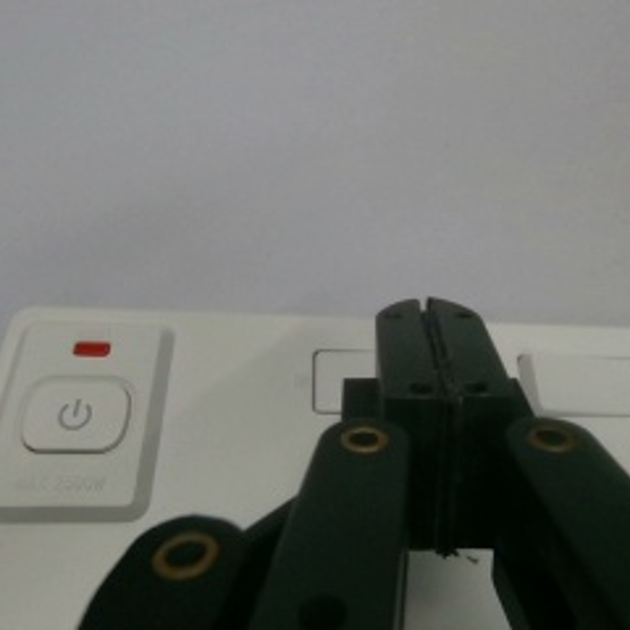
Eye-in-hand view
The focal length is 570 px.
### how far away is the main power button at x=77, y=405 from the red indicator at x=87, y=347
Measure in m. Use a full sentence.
A straight line from the red indicator at x=87, y=347 to the main power button at x=77, y=405 would be 0.012 meters long.

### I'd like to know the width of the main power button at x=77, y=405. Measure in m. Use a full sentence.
The span of the main power button at x=77, y=405 from edge to edge is 0.018 meters.

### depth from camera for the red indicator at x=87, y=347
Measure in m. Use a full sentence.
The photo places the red indicator at x=87, y=347 at a depth of 0.110 meters.

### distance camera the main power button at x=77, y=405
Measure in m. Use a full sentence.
The distance from the camera to the main power button at x=77, y=405 comes out to 0.104 meters.

